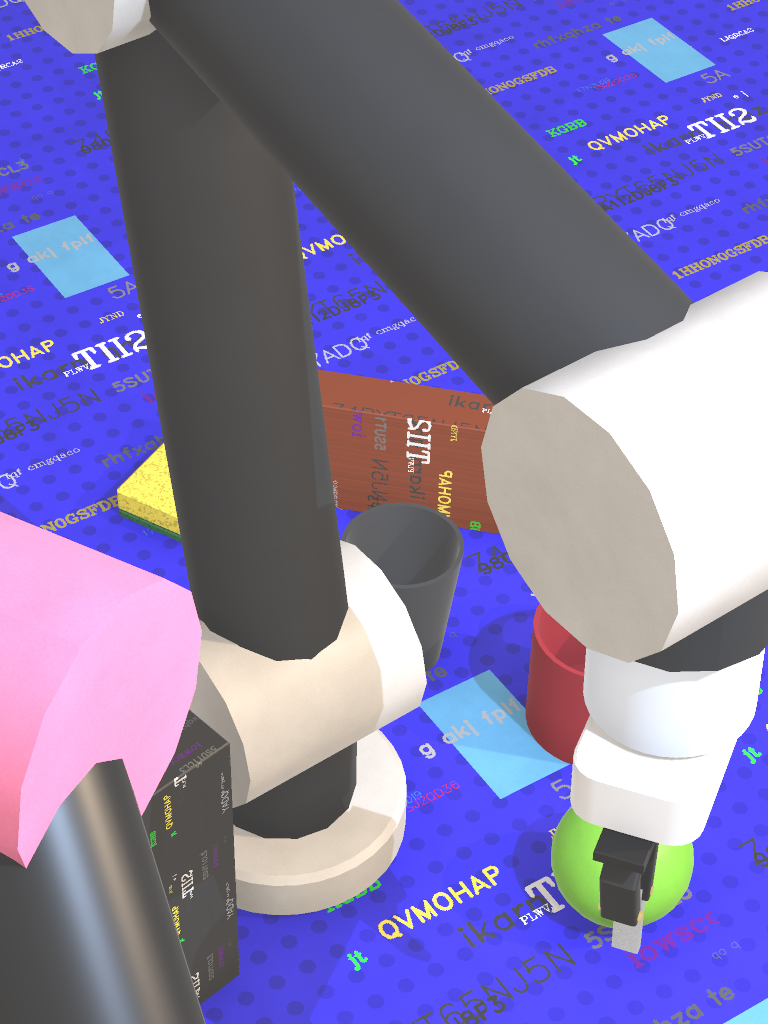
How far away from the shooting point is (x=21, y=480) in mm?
1568

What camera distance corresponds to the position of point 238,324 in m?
1.09

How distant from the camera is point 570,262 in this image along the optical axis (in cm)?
85.5

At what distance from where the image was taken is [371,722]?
125.1 cm

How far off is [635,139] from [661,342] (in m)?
1.09

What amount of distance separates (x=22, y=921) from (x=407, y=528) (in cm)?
86.9

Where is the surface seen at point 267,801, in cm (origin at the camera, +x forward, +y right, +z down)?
(127.7, -6.5, 16.3)

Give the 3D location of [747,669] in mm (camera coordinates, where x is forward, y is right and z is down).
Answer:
(896, 143, 62)

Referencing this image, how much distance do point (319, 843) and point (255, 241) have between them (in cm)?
38.9

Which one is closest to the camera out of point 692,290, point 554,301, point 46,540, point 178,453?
point 46,540

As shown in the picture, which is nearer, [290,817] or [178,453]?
[178,453]

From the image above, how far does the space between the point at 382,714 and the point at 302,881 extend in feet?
0.36

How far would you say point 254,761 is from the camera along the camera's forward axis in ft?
3.94

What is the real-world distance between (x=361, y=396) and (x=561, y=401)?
70.0cm

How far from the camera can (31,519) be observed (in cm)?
154.0

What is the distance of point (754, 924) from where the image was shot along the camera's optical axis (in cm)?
130.5

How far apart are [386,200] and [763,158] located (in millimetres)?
1041

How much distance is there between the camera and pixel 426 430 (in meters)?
1.49

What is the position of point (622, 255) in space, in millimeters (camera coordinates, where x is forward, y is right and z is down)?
(862, 90, -97)

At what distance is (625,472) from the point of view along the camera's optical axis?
79.0 centimetres

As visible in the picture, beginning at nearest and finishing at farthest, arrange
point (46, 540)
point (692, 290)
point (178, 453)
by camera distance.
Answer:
point (46, 540) < point (178, 453) < point (692, 290)

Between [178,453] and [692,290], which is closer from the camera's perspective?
[178,453]

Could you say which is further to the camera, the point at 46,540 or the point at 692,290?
the point at 692,290
